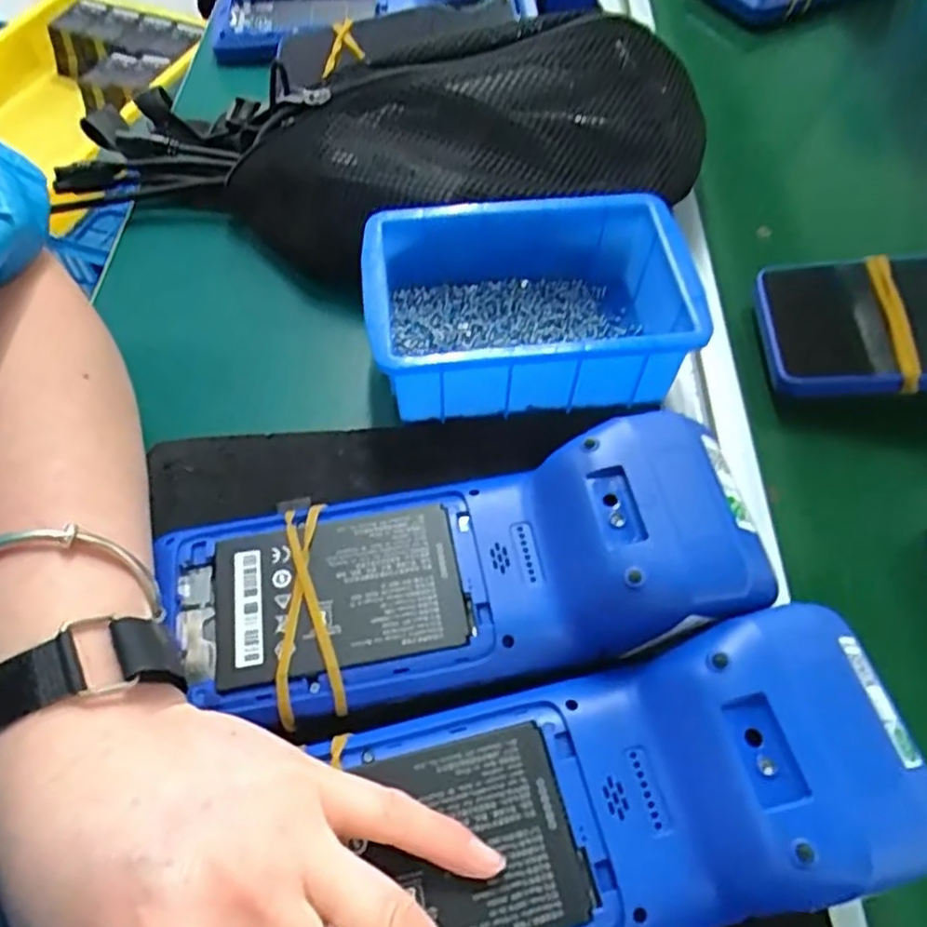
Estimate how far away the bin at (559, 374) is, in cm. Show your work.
Edges: (363, 317), (704, 291)
Actual size ≈ 16.3 cm
Size in pixels = sqrt((704 - 363)^2 + (317 - 291)^2) = 342 px
Focal length ≈ 700 px
Depth = focal length * actual size / size in pixels = 700 * 16.3 / 342 = 33.4 cm
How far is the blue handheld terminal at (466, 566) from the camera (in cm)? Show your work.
Edges: (184, 649), (744, 508)
Actual size ≈ 21.5 cm
Size in pixels = sqrt((744 - 184)^2 + (649 - 508)^2) = 577 px
Depth = focal length * actual size / size in pixels = 700 * 21.5 / 577 = 26.1 cm
